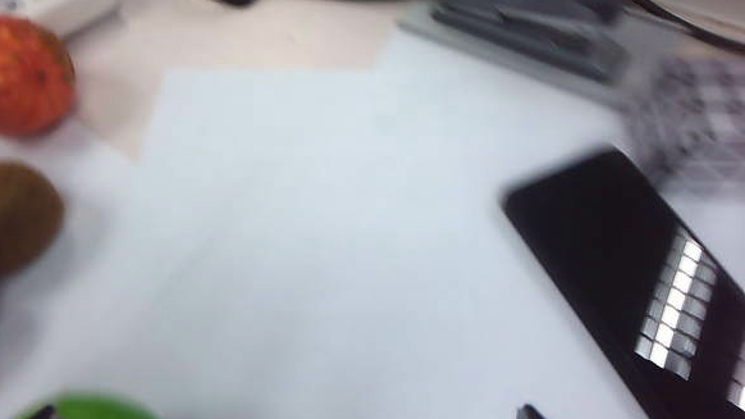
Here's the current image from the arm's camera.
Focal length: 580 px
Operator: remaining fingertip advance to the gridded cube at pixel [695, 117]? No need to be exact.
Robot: 0.22 m
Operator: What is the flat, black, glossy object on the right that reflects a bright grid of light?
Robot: It appears to be a smartphone.
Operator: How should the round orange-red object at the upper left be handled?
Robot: It should be grasped gently around its sides, as it is rounded and may roll.
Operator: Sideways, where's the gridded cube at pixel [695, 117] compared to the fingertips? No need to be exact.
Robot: Right by 0.19 m
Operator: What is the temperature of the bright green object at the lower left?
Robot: The temperature of the green object cannot be determined from a photo.
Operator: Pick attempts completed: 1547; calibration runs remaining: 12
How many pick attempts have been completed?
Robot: 1547 pick attempts
